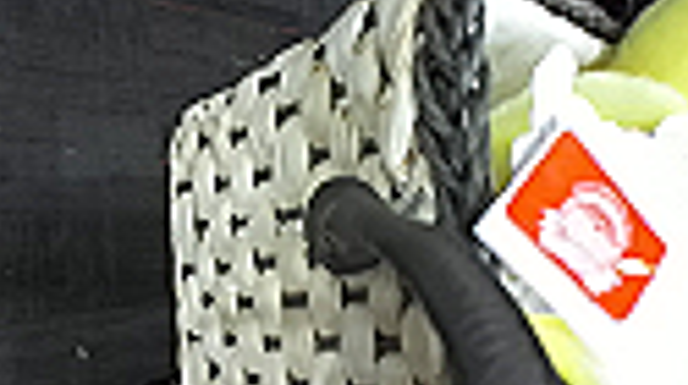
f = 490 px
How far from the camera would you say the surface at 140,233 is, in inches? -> 33.9 in.
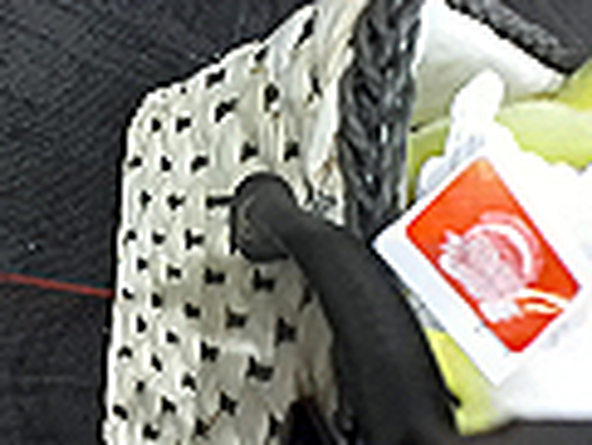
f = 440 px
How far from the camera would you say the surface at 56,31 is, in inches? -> 10.1 in.
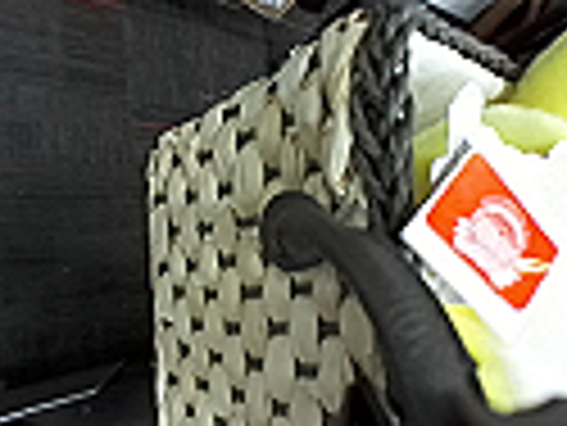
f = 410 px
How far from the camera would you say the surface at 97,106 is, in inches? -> 35.8 in.
